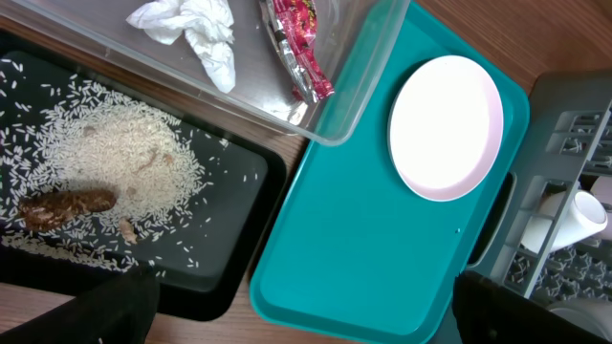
The gripper must shift which way to line up with the tissue at [166, 17], left or right? left
What is the forward (approach-axis) distance from the jaw tips to the tissue at [166, 17]? 0.213 m
